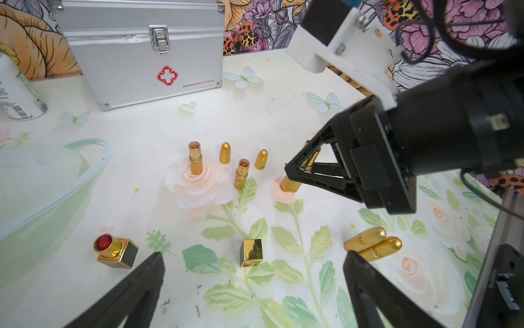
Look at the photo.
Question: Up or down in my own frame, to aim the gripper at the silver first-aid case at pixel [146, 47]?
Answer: up

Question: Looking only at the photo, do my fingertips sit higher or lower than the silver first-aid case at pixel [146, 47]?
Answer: lower

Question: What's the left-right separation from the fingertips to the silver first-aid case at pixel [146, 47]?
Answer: left 19.2 cm

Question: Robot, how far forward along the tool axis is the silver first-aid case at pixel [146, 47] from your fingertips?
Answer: 30.7 cm

